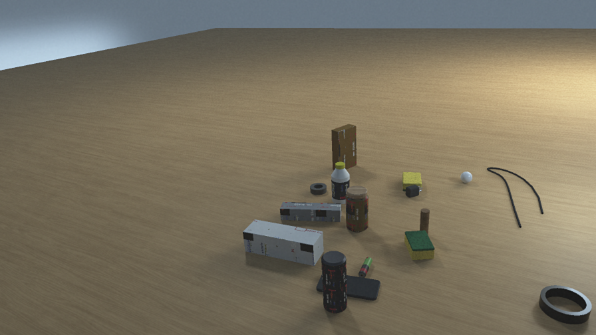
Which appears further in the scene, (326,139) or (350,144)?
(326,139)

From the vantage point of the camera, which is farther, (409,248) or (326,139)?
(326,139)

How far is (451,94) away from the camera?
8.412ft

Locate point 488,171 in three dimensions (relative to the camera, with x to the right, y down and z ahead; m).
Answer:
(0.687, 0.013, 1.588)

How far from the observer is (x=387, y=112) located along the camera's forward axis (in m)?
2.308

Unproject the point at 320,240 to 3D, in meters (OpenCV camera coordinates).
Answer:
(0.058, 0.191, 1.155)

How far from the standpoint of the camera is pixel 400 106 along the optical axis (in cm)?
240.6

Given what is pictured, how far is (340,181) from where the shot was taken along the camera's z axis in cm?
139.7

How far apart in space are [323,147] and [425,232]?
796 millimetres

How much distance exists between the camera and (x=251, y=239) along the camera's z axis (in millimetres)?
1188

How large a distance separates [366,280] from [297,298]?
172mm

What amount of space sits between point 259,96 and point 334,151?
1.265 metres

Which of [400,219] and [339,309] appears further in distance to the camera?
[400,219]

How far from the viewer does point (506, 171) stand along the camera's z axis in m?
1.571

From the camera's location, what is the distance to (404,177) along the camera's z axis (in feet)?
4.976

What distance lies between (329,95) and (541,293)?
192.0cm

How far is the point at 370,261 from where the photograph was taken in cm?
111.5
